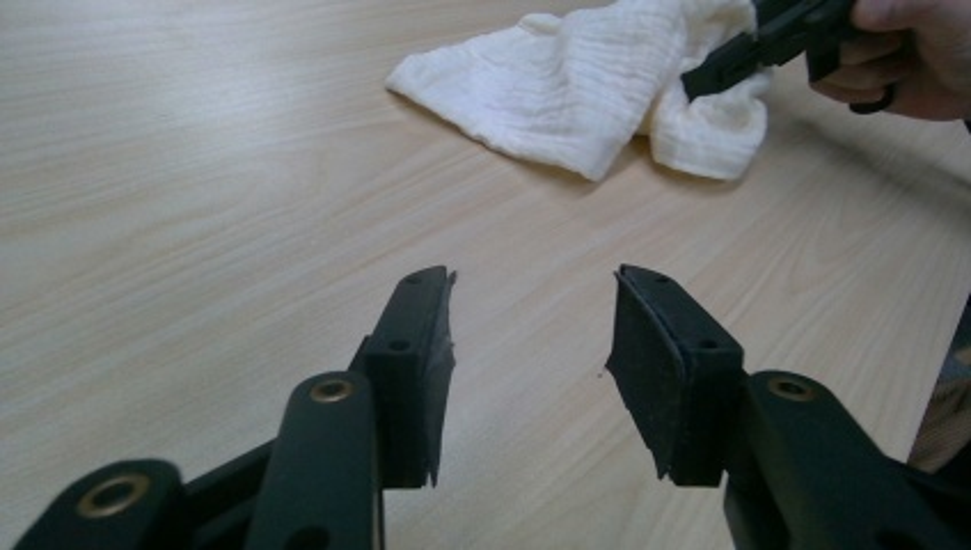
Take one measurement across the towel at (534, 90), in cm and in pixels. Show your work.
Real size ≈ 20.8 cm
Opposite edges: (399, 93), (766, 87)
Size in pixels = sqrt((766 - 399)^2 + (93 - 87)^2) = 367 px
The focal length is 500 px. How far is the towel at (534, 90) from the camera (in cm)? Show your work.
Depth = focal length * real size / size in pixels = 500 * 20.8 / 367 = 28.3 cm
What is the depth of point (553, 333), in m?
0.195
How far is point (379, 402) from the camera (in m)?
0.075
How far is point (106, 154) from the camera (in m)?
0.191
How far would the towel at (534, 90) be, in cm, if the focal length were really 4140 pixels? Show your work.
Depth = focal length * real size / size in pixels = 4140 * 20.8 / 367 = 234.6 cm
